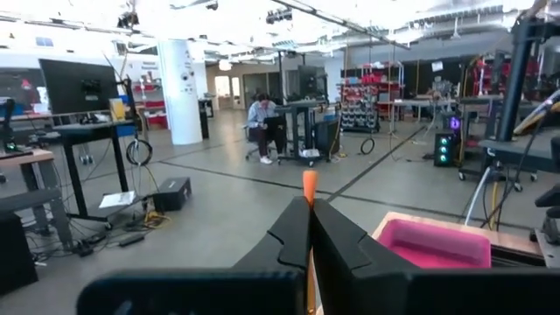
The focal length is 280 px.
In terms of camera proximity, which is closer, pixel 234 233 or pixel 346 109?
pixel 234 233

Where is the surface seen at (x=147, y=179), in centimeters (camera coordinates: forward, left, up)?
(373.3, 178.6, -26.0)

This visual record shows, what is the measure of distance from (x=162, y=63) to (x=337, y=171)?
4.056 meters

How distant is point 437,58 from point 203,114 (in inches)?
188.81

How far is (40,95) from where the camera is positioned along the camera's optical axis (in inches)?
187.51

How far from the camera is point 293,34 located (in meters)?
5.556

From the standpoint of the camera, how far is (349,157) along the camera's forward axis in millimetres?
4452

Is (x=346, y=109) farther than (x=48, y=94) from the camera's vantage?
Yes

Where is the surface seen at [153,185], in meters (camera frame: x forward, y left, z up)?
(3.529, 1.611, -0.312)

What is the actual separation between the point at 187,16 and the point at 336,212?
6047 mm

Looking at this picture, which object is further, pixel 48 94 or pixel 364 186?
pixel 364 186

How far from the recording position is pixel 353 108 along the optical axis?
5771mm

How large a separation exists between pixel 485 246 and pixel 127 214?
310.1cm

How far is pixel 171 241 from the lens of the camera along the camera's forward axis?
7.796 feet

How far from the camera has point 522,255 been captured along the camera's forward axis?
56.0 cm

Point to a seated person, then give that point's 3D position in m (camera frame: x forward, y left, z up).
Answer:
(260, 123), at (4.379, 0.342, 0.559)

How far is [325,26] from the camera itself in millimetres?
5380

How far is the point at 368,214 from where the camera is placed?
261.6cm
